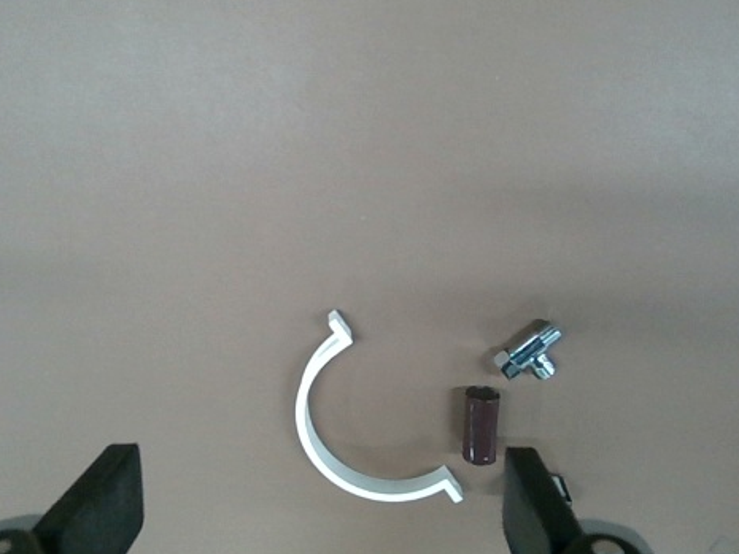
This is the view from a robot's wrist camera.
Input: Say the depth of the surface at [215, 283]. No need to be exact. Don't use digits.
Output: Fifty-three centimetres.
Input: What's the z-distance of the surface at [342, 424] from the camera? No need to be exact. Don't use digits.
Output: Fifty-six centimetres.
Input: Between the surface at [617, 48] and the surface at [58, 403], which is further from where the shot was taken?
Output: The surface at [58, 403].
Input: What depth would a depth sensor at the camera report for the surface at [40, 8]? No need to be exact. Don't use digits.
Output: Forty-eight centimetres.
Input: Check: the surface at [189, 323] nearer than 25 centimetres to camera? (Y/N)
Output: N.
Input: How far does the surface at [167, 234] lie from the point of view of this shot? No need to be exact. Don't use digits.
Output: Fifty-two centimetres.
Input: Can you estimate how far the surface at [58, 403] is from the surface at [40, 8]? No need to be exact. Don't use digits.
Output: Thirty-four centimetres.
